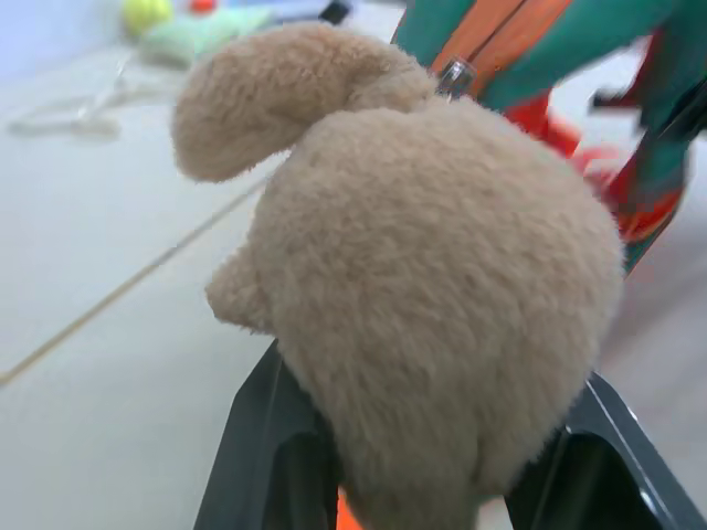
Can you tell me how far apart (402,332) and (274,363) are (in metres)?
0.02

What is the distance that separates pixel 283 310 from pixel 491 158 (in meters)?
0.04

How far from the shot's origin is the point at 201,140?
0.08 meters

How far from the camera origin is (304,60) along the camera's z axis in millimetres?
73

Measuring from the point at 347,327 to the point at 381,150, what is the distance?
0.082 feet

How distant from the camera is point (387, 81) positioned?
7.2cm

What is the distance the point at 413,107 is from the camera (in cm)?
7.0

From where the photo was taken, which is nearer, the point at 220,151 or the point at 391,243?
the point at 391,243

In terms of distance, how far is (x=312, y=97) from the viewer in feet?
0.25

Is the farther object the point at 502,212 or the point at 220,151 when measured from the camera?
the point at 220,151

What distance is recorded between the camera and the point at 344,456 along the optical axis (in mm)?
60

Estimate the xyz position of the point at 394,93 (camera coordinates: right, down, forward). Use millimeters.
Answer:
(7, -28, 71)

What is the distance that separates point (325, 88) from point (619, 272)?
0.06 metres

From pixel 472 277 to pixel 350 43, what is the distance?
4.7cm

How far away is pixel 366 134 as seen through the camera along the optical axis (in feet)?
0.21

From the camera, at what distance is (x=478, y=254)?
0.06 metres

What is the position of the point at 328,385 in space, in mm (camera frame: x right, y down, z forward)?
(-3, 16, 59)

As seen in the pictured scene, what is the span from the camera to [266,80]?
0.240 ft

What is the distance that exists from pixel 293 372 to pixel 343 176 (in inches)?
1.14

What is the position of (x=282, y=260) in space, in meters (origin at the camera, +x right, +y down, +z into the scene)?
(-0.010, -0.001, 0.062)
